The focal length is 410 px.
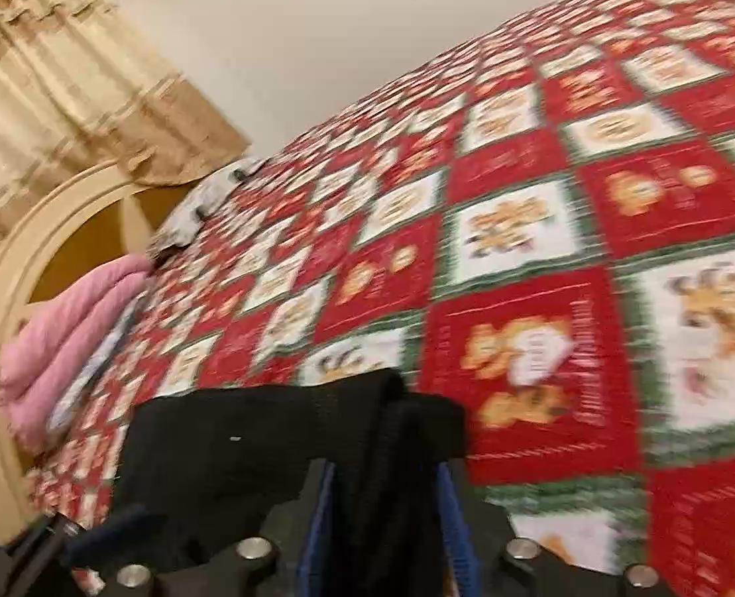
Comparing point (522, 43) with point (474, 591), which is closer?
point (474, 591)

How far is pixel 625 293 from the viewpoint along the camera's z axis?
0.15 m

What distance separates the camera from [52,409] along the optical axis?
68.9 cm

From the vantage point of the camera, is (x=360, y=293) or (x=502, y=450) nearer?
(x=502, y=450)

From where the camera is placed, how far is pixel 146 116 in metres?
1.54

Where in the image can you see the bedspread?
[704,107]

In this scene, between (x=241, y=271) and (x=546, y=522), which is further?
(x=241, y=271)

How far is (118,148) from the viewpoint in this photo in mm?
1403

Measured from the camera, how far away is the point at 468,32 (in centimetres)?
170.6

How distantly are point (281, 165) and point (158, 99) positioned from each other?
1.02m

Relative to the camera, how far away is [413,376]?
0.19 m

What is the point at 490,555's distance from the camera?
0.07 metres

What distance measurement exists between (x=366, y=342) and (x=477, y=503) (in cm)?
14.7

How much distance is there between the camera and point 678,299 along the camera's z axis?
0.13m

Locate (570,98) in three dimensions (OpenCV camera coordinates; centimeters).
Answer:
(18.7, -20.0, 32.2)

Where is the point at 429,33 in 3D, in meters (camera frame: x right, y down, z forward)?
(0.294, -1.380, 1.756)

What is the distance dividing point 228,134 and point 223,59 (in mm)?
627

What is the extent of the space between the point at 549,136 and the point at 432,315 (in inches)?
7.64
